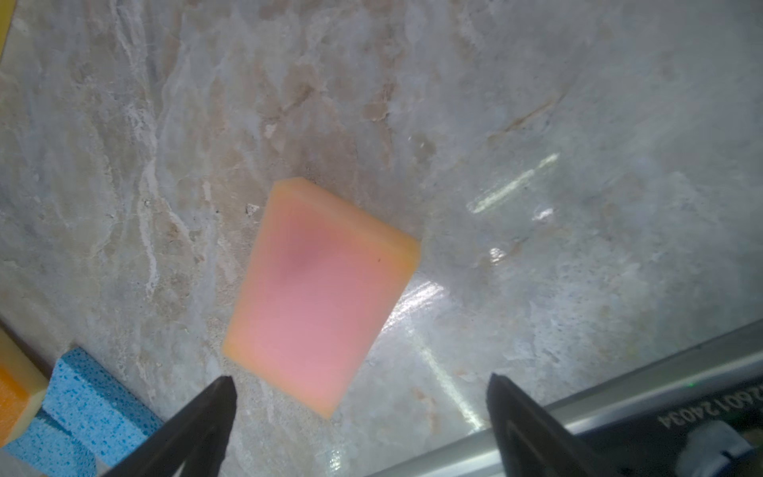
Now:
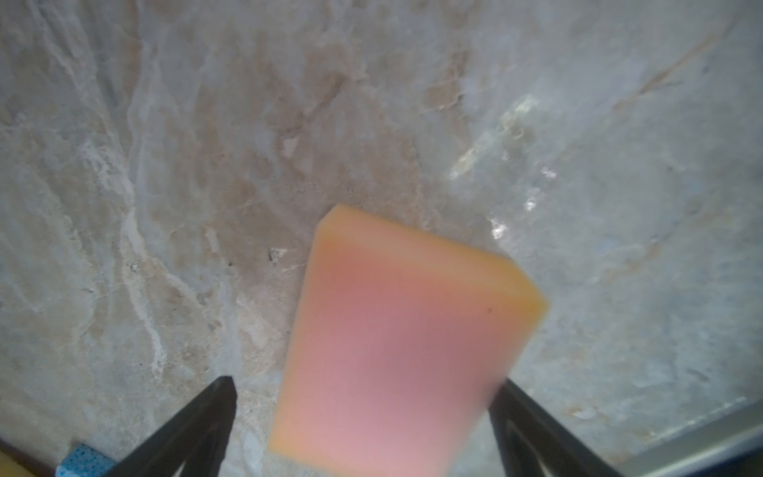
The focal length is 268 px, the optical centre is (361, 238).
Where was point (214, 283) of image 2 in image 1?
[203, 224]
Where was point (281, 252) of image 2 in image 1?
[255, 208]
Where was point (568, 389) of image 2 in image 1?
[456, 353]
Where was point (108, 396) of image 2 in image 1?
[108, 307]
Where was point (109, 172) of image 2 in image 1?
[142, 128]
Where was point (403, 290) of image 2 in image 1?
[320, 235]
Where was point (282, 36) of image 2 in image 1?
[273, 53]
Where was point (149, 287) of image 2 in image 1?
[155, 220]
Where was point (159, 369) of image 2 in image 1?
[151, 289]
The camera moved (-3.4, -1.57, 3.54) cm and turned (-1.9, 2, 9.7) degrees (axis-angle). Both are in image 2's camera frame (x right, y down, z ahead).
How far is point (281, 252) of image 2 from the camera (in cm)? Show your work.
In image 1: (255, 208)
Lens distortion: small
With the camera's turn undone = (255, 208) rotated by (1.9, -2, -9.7) degrees = (239, 218)
Shift in x = 239 - 281 = -42 px
Pixels from centre = 239 - 361 = -122 px
Depth = (focal length * move right - pixels from centre * move ahead) / shift = (268 * (-3.4) - (-122) * 3.54) / (-42) = (-911.2 - (-431.88)) / (-42) = -479.32 / (-42) = 11.4 cm
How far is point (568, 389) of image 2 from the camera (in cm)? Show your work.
In image 1: (456, 353)
Lens distortion: small, but non-square pixels can throw off triangulation
Depth ≈ 11.6 cm
